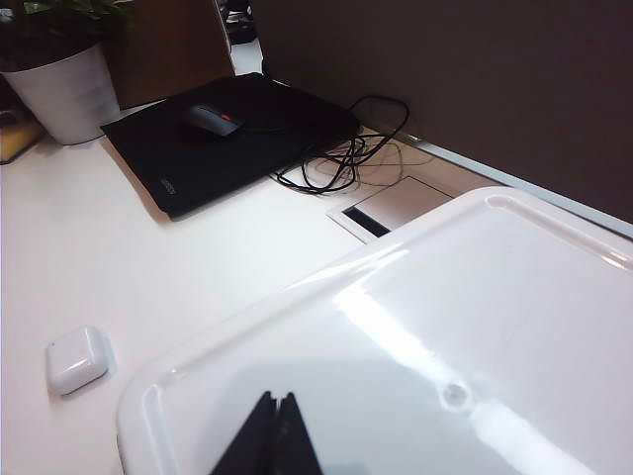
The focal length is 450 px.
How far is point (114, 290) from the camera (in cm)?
44.1
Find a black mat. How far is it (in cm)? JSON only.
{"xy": [238, 134], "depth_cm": 62.1}
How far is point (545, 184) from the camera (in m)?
0.408
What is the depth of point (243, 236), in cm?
47.4
